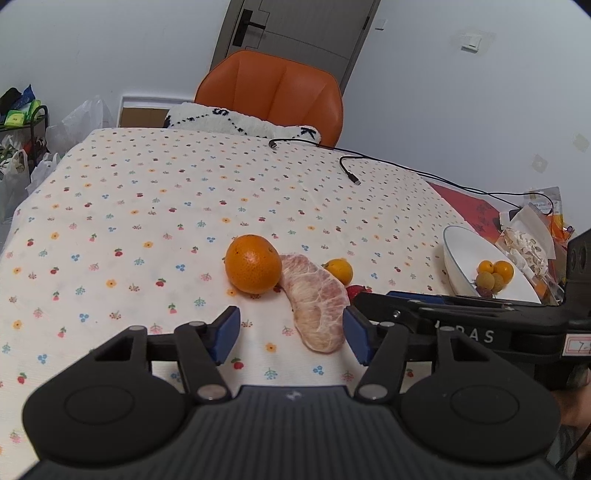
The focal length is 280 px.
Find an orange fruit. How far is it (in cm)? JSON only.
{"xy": [253, 262], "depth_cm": 17.9}
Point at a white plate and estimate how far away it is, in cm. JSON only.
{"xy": [466, 249], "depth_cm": 34.7}
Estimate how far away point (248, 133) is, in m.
0.745
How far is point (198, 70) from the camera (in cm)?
125.2
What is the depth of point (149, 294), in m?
0.166
